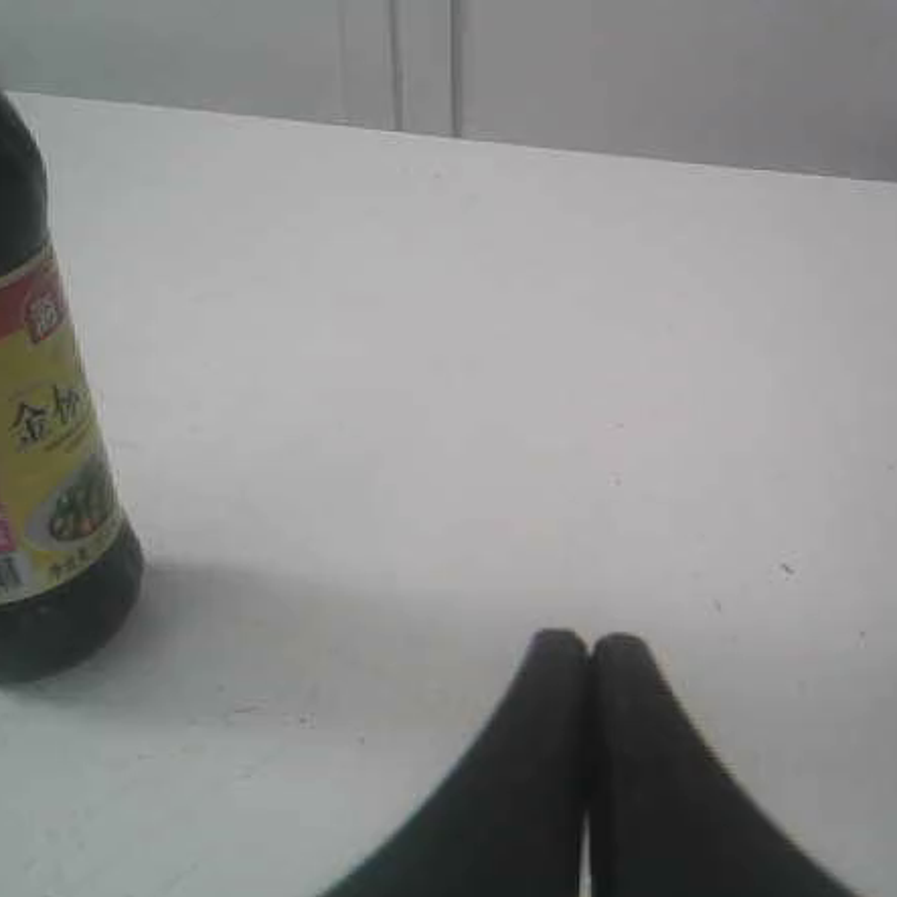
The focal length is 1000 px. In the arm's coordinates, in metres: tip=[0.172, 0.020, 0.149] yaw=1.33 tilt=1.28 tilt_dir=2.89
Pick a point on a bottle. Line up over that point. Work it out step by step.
Bottle: at (39, 541)
Where the gripper would land: below the image
Error right in the image ≈ -0.149 m
Error up in the image ≈ 0.133 m
Image right, in the arm's axes = (cos(yaw), sin(yaw)) = (cos(1.33), sin(1.33)) = (0.238, 0.971)
Image up, in the arm's axes = (-sin(yaw), cos(yaw)) = (-0.971, 0.238)
Move = error right · image right + error up · image up = -0.149 · (0.238, 0.971) + 0.133 · (-0.971, 0.238) = (-0.165, -0.113) m
New position = tip + move = (0.172, 0.020) + (-0.165, -0.113) = (0.007, -0.093) m
Length of the move = √((-0.165)² + (-0.113)²) = 0.200 m
Lined up already (within 0.02 m)? 0.200 ≥ 0.02, so no
